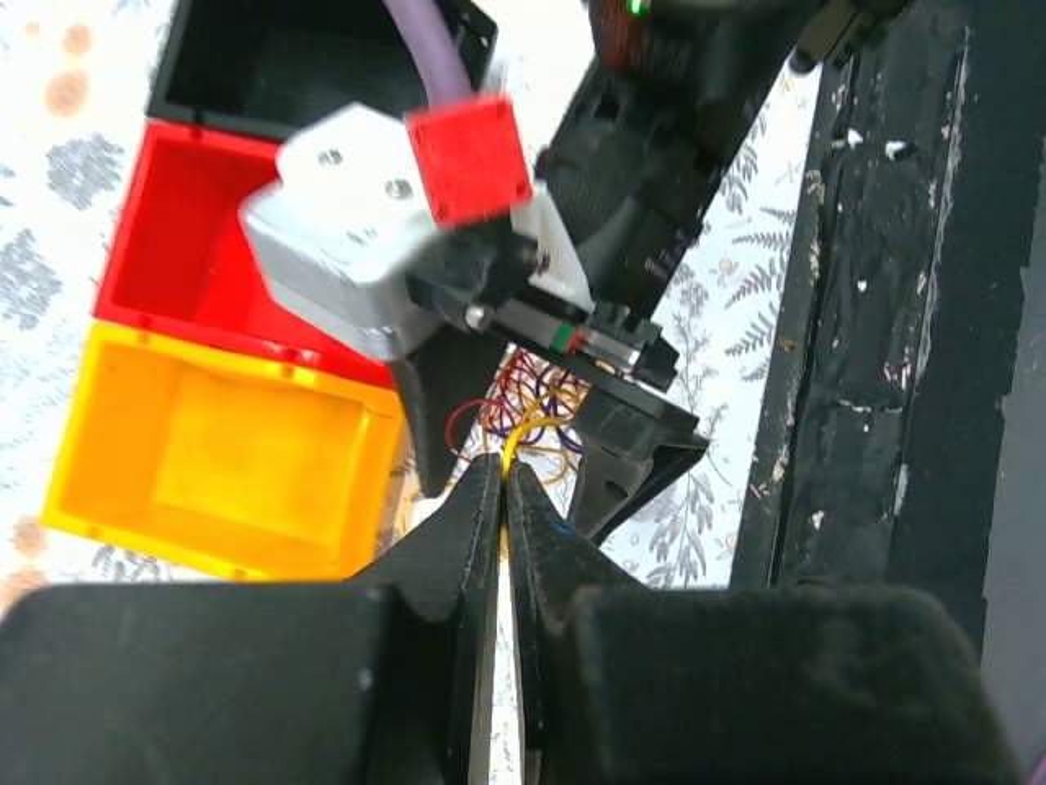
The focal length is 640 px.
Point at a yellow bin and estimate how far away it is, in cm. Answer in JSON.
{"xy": [223, 465], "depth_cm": 42.8}
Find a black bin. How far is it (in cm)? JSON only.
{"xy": [259, 69], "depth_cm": 44.3}
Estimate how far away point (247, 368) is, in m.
0.353
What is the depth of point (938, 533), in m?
0.387
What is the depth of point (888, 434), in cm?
39.6
